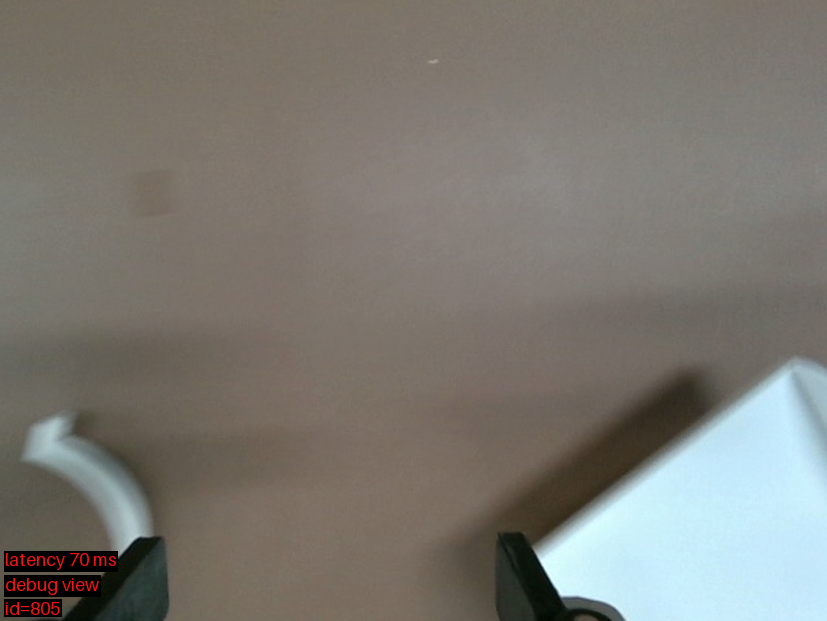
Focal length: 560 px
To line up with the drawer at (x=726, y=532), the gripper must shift right.
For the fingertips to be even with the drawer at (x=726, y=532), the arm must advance 28.3 cm.
